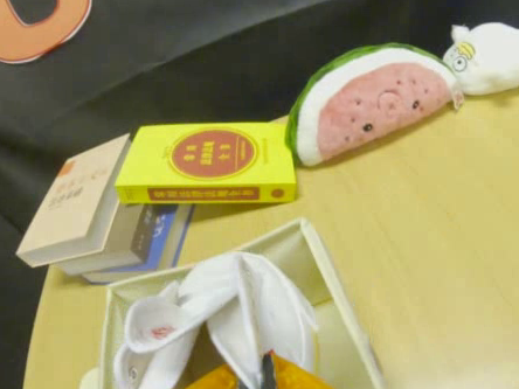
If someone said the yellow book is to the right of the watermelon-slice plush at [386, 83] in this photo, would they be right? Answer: no
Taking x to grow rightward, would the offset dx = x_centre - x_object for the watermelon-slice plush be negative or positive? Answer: negative
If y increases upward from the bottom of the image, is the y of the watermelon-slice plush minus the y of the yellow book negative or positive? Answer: positive
